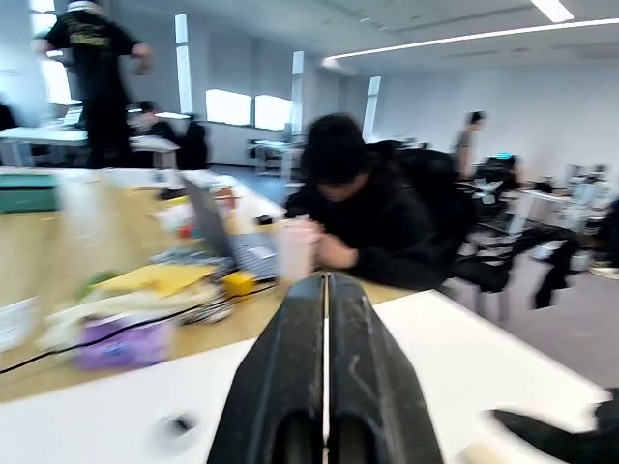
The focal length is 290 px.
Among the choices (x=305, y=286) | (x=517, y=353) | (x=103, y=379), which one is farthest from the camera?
(x=517, y=353)

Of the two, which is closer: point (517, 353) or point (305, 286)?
point (305, 286)

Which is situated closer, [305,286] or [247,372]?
[247,372]

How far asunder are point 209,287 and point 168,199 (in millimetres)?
777

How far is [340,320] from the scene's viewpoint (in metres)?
0.07

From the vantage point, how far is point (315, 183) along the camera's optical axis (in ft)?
2.79

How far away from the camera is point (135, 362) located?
1.471 ft

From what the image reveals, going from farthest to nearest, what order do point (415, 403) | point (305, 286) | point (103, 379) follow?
1. point (103, 379)
2. point (305, 286)
3. point (415, 403)

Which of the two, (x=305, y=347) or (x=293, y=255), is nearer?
(x=305, y=347)

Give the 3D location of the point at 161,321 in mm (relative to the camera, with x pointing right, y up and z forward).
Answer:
(-256, -110, 478)

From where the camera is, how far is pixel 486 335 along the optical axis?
2.100 ft

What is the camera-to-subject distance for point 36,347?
17.49 inches

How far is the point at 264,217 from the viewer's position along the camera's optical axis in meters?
1.12

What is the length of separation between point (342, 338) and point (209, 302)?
1.869ft

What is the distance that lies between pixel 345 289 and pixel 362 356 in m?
0.02

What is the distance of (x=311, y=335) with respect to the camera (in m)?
0.06

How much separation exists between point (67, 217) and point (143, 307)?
0.68 metres

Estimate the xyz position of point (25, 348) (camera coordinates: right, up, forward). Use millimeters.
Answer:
(-444, -143, 439)

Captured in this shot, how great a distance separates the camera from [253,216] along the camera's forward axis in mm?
1169

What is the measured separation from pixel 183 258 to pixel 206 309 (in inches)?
9.22

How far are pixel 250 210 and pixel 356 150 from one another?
0.59 meters

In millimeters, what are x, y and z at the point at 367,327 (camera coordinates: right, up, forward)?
(11, -17, 66)

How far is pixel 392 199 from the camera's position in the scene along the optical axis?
0.88m
